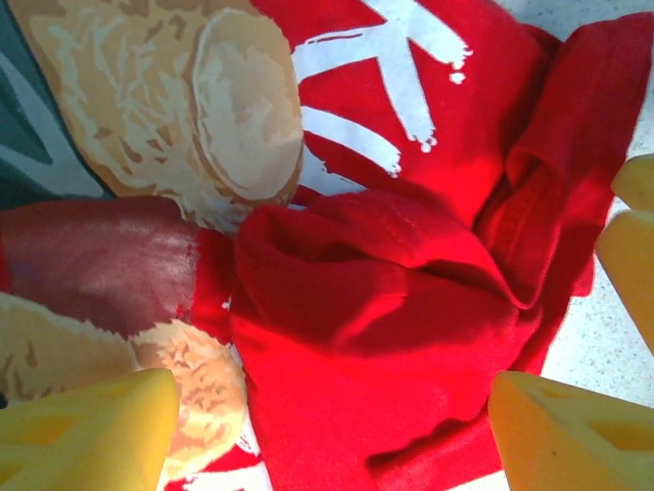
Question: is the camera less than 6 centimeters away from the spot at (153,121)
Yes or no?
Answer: no

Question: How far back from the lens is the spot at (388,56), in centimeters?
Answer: 12.7 centimeters

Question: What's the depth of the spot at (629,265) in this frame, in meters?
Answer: 0.110 meters

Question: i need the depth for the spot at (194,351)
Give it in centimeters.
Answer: 11.2 centimeters

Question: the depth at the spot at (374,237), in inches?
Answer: 4.5 inches

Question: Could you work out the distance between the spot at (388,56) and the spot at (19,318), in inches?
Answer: 4.8 inches

